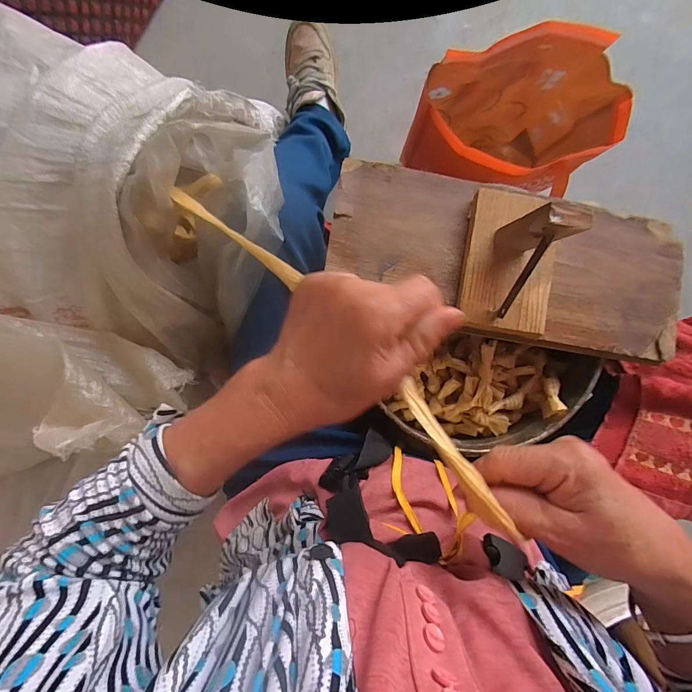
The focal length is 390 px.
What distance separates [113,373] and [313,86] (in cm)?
56.1

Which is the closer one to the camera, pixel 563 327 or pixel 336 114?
pixel 563 327

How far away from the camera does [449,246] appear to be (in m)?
0.423

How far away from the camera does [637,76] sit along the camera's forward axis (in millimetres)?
828

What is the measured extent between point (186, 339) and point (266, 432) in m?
0.339

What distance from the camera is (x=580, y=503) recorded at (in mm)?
221

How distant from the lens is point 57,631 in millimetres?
193

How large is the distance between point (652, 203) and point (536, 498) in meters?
0.878

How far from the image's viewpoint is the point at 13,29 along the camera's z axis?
46.4 cm

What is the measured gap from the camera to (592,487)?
0.724 feet

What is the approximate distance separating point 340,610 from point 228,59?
0.960 meters

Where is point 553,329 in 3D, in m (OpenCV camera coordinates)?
(0.225, -0.018, 0.426)

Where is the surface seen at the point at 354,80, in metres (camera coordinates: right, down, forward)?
(0.017, -0.547, 0.807)

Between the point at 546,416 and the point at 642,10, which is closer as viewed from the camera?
the point at 546,416

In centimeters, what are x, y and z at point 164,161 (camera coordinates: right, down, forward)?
(-16.2, -16.4, 34.9)

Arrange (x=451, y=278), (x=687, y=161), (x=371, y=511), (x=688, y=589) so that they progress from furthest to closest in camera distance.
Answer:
1. (x=687, y=161)
2. (x=451, y=278)
3. (x=371, y=511)
4. (x=688, y=589)

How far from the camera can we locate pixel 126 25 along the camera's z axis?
73.7cm

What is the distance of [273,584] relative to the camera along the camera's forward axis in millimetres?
235

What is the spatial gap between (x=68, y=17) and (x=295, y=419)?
806 mm

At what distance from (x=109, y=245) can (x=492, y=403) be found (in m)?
0.459

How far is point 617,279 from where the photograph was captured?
44.0 centimetres

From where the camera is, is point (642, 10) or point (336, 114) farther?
point (642, 10)

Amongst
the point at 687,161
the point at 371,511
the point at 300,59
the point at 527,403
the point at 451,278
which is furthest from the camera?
the point at 687,161
